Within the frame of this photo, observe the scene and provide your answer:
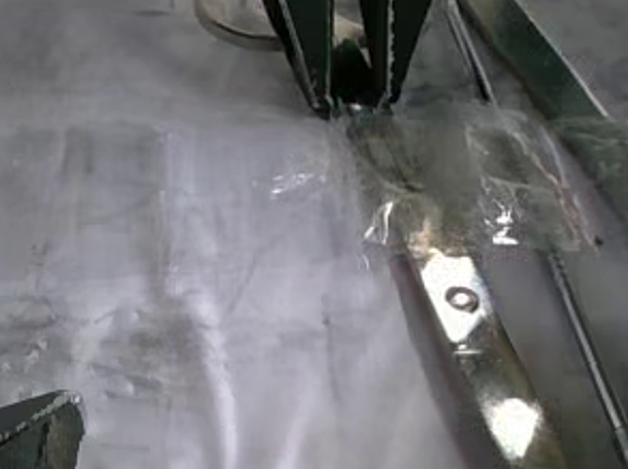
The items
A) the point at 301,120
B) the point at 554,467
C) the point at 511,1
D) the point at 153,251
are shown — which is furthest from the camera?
the point at 511,1

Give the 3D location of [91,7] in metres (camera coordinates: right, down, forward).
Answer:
(-0.042, -0.043, 0.164)

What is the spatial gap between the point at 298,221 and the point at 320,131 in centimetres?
2.2

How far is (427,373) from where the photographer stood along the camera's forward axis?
107 millimetres

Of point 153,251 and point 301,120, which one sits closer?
point 153,251

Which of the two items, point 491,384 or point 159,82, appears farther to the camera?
point 159,82

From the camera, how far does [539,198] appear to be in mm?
128

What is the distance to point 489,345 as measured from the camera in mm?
109

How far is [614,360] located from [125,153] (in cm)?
7.9

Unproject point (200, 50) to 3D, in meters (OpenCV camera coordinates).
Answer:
(-0.021, -0.033, 0.157)

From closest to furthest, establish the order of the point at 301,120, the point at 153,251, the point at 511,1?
the point at 153,251 < the point at 301,120 < the point at 511,1

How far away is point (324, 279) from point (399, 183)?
23mm

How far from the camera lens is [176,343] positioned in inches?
4.28

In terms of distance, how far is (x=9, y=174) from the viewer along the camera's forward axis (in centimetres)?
13.2

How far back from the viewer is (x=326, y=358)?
0.11m

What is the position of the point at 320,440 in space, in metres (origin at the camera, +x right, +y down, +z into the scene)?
(0.001, 0.025, 0.100)

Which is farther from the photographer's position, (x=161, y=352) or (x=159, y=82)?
(x=159, y=82)

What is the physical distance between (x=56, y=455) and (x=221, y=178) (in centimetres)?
5.6

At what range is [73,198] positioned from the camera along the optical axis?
0.13m

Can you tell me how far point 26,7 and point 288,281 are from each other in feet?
0.28

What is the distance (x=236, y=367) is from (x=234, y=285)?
1.4 centimetres

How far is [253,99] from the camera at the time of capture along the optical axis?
0.15 m

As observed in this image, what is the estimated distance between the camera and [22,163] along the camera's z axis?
0.13 m
